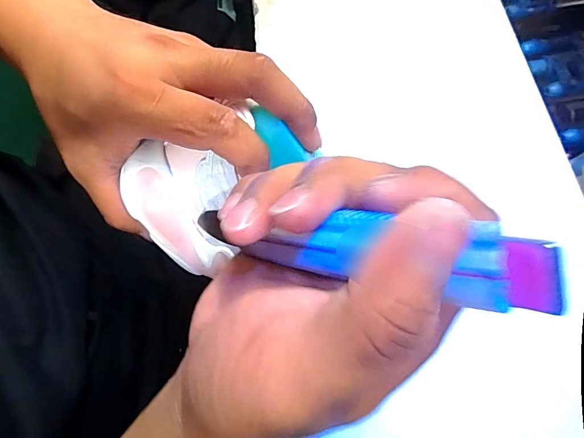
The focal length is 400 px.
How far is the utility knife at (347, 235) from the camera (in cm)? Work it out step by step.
Edge pixels: (198, 216), (563, 279)
True size across the line of sight ≈ 14.3 cm
Size in the image = √((563 - 198)² + (279 - 216)²) = 370 px
Distance = focal length · true size / size in the image = 400 · 14.3 / 370 = 15.5 cm
